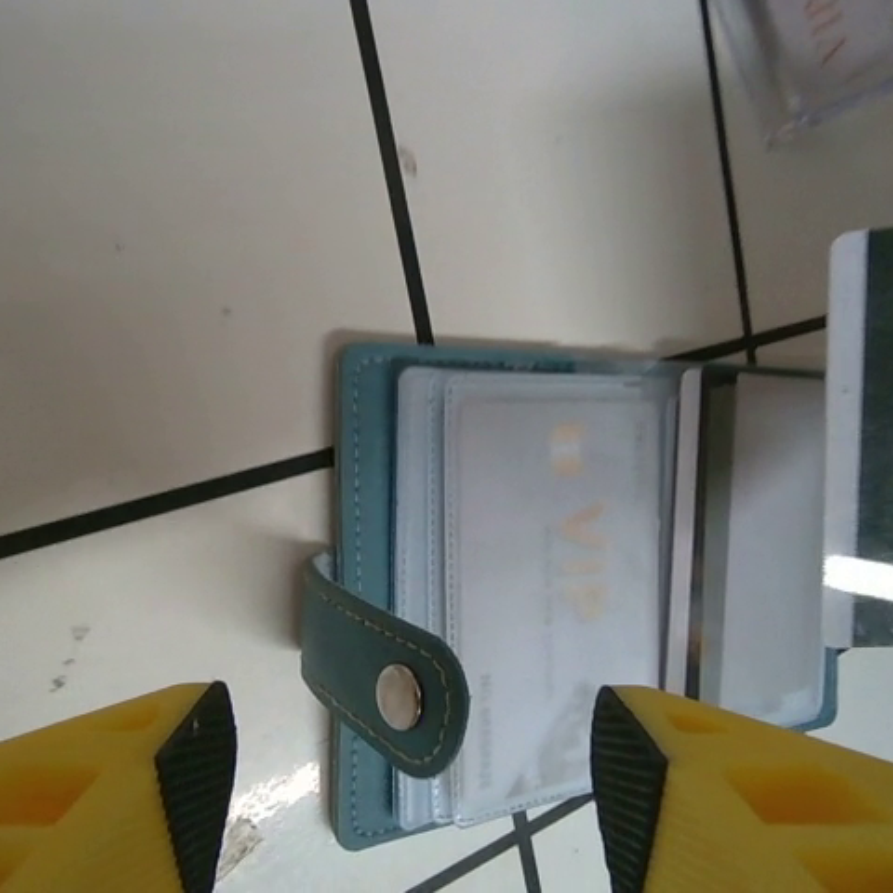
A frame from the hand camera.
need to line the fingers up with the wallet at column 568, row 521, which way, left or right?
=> Right
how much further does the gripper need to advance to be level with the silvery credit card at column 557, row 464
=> 0.076 m
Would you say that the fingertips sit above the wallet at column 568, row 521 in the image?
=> No
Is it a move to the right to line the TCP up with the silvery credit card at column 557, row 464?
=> Yes
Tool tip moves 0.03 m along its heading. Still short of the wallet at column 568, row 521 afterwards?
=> Yes
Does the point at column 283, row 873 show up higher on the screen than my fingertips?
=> No
